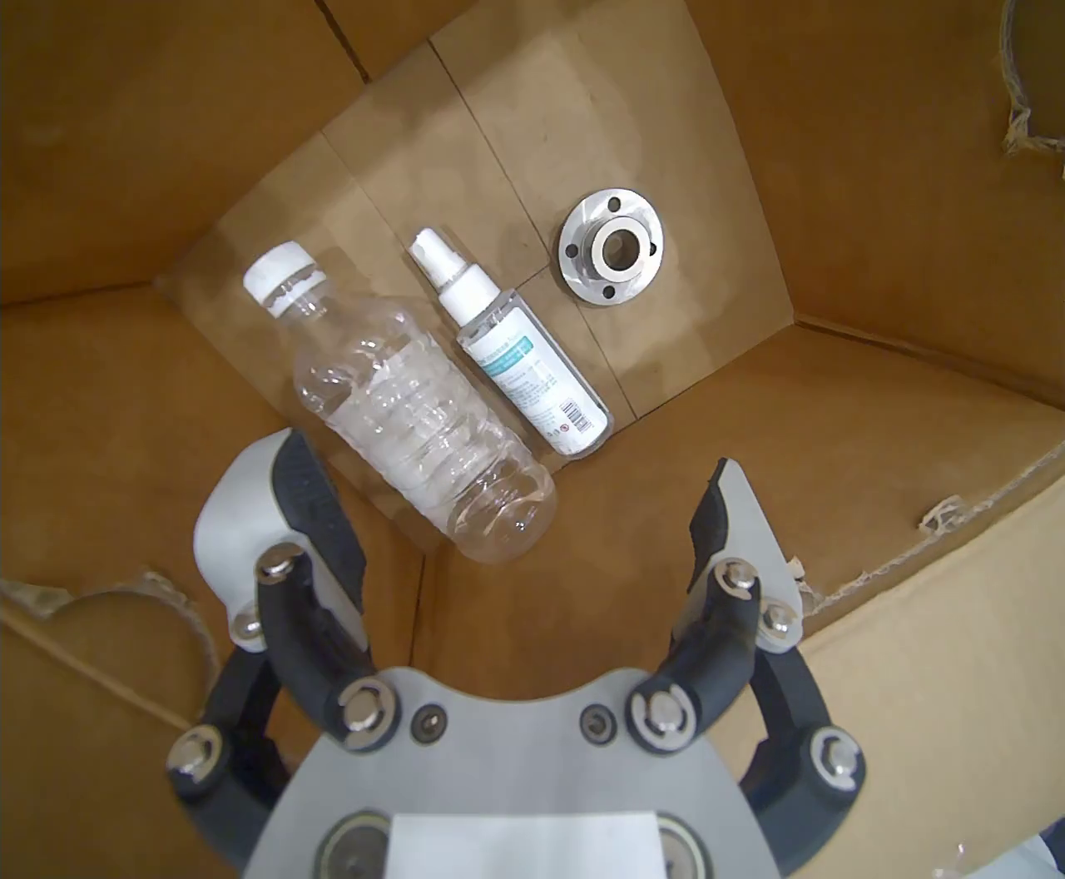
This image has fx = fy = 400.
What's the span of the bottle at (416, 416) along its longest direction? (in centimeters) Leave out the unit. 19.3
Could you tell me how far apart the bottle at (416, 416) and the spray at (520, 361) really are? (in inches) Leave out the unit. 2.3
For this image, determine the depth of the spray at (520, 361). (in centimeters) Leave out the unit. 20.1
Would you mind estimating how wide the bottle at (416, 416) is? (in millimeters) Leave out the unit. 67
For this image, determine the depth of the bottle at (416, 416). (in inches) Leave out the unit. 7.8
